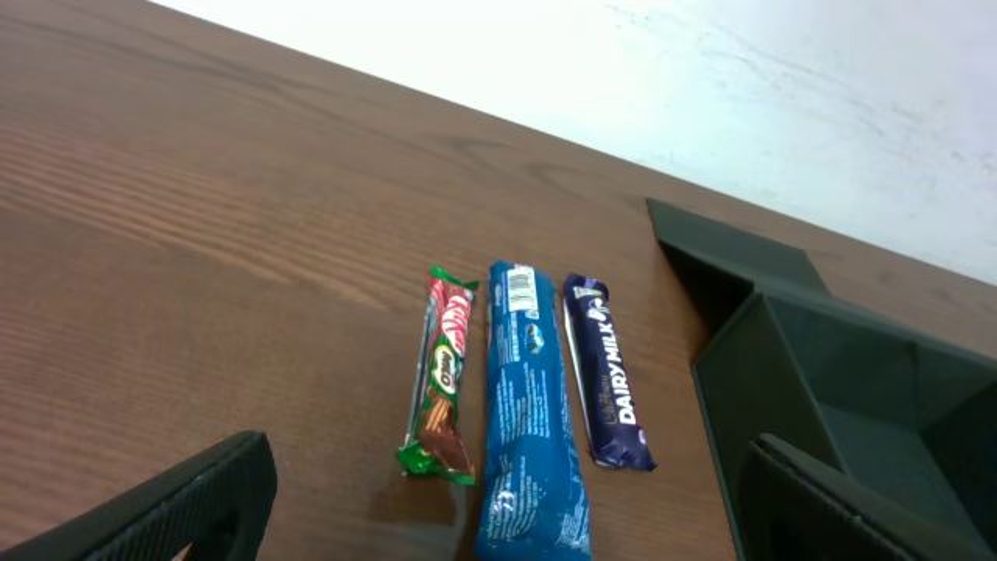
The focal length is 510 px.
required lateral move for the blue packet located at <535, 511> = right
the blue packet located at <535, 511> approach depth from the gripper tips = 8 centimetres
